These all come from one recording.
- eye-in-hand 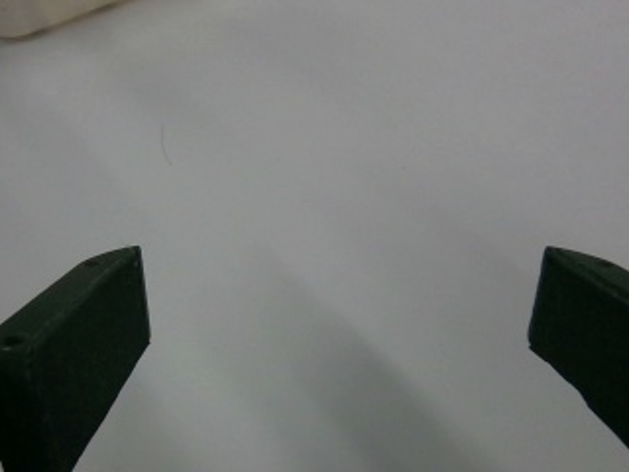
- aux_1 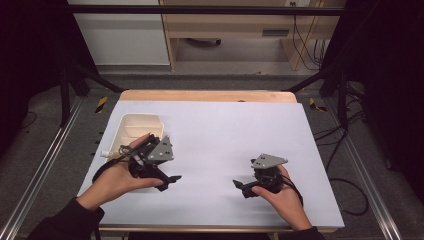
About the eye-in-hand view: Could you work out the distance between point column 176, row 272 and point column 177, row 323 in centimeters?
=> About 2.2 cm, straight-line.
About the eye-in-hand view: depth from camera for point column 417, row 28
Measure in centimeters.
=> Roughly 27.5 cm.
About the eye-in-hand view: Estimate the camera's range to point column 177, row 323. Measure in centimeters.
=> 15.8 cm from the camera.
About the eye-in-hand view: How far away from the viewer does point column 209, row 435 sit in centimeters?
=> Its depth is about 13.5 cm.
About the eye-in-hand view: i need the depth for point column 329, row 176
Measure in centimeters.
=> Depth: 20.1 cm.
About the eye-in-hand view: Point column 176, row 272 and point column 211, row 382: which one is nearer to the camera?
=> Point column 211, row 382, I think.
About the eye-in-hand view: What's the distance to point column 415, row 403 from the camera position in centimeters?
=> That's 14.2 cm.
